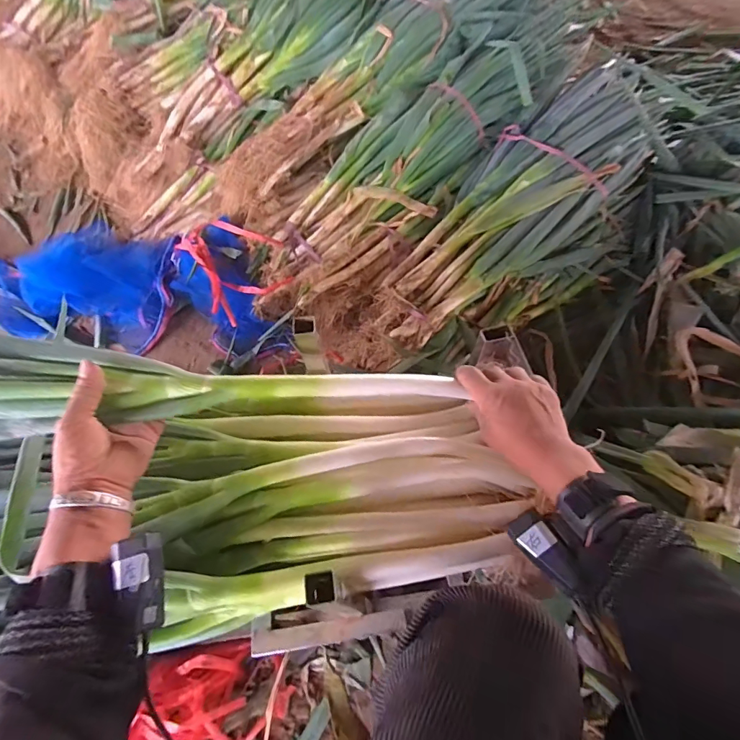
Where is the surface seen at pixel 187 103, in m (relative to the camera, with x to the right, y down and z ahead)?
(-0.478, -0.698, 1.111)

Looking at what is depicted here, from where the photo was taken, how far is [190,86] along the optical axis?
1.107m

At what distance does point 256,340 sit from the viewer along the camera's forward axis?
1010mm

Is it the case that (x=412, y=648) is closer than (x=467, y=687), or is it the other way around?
(x=467, y=687)

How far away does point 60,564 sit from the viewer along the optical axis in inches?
13.03

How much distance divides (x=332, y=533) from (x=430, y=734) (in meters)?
0.223

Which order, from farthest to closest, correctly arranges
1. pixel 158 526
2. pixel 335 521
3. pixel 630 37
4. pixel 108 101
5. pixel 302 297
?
pixel 630 37, pixel 108 101, pixel 302 297, pixel 335 521, pixel 158 526

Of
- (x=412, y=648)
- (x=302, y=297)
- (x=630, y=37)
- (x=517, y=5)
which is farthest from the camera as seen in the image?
(x=630, y=37)

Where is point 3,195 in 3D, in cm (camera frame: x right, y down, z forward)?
(-114.4, -54.4, 132.3)

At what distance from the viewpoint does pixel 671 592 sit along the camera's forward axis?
0.280 m

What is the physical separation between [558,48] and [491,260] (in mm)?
601

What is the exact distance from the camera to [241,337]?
1.008 m

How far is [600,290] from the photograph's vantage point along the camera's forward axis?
1.014 meters

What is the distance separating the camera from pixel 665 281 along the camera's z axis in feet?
3.201

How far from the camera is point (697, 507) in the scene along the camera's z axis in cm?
68.6

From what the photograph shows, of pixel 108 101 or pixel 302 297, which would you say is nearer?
pixel 302 297

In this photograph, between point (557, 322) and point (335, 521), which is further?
point (557, 322)

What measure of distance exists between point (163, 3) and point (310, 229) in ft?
3.283

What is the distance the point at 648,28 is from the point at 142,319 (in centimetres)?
231.8

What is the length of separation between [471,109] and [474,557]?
0.897 meters

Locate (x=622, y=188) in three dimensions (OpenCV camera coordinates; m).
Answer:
(0.568, -0.407, 0.955)

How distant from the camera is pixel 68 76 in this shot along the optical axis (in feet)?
4.487

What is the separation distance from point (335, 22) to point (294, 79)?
167 mm
